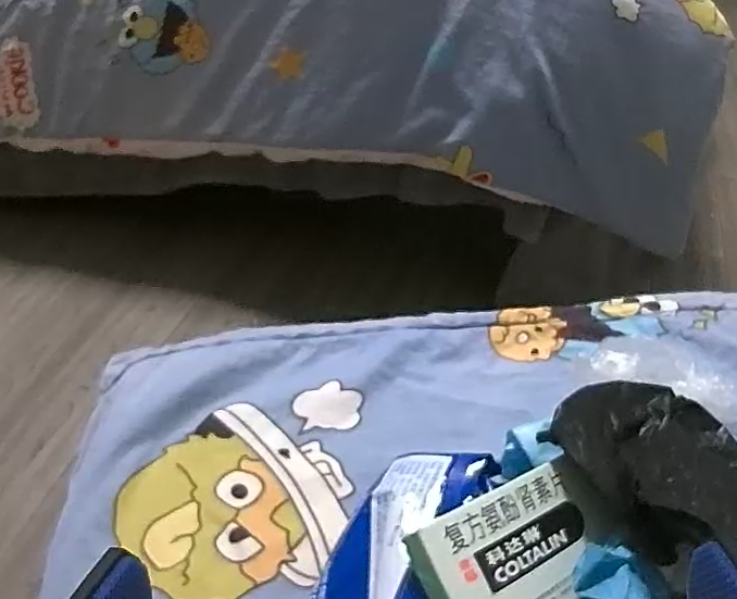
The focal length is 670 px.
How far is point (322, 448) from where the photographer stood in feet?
1.290

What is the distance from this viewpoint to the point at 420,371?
437mm

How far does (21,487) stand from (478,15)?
0.707 m

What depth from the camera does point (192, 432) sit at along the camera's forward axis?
40.8 centimetres

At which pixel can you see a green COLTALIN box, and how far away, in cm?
(509, 571), 26.2 cm

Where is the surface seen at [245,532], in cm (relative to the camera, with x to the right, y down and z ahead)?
(-6.9, 12.5, 34.6)

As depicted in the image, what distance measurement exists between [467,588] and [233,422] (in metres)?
0.207

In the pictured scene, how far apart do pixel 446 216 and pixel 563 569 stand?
774 mm

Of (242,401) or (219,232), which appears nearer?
(242,401)

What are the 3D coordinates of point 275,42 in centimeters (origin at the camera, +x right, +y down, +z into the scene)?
(-11.0, -29.6, 72.7)

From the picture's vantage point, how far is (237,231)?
40.45 inches

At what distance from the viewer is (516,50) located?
2.040 feet

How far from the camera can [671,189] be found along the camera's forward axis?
2.050 ft

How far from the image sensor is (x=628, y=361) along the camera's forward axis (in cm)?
37.8

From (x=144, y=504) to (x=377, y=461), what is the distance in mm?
142

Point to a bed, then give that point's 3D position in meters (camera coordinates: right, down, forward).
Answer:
(259, 27), at (-0.130, -0.317, 0.729)

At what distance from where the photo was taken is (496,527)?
0.883 feet

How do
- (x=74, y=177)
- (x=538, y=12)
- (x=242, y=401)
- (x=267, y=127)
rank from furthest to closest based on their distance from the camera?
(x=74, y=177) > (x=267, y=127) > (x=538, y=12) > (x=242, y=401)

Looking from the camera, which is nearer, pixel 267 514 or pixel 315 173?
pixel 267 514
